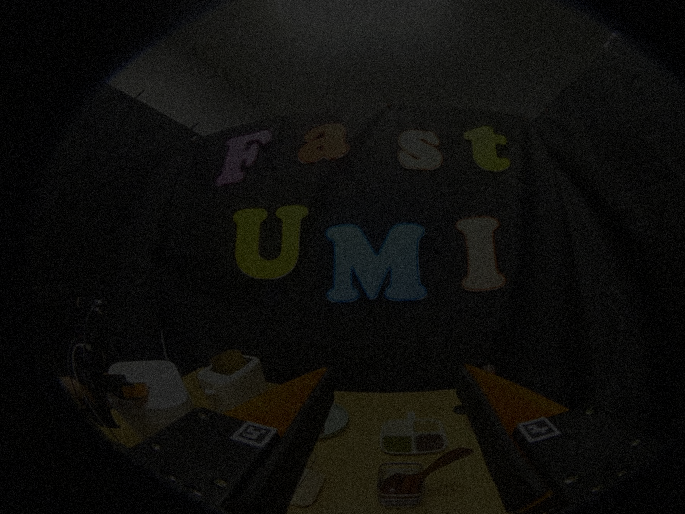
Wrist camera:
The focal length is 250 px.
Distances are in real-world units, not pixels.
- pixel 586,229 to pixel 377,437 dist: 963 mm
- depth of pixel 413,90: 1826 mm
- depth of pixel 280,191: 958 mm
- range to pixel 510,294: 717 mm
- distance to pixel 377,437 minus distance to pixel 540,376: -95 mm
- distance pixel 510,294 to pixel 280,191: 990 mm
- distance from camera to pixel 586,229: 513 mm
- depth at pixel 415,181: 865 mm
